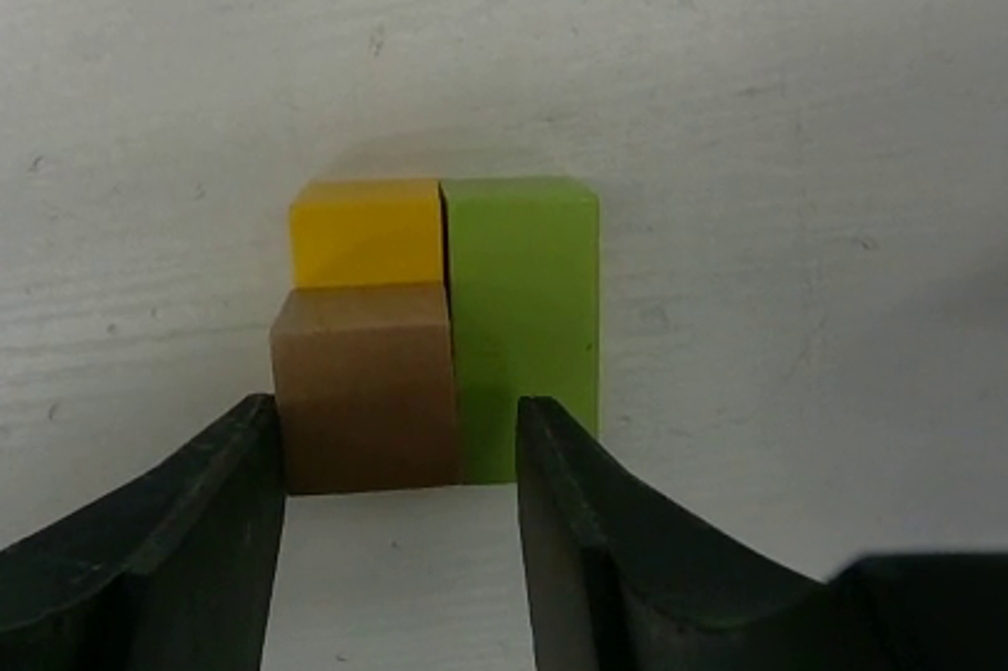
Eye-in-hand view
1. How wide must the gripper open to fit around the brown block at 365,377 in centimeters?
Somewhere near 2.6 cm.
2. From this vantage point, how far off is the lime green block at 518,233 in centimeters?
About 15.4 cm.
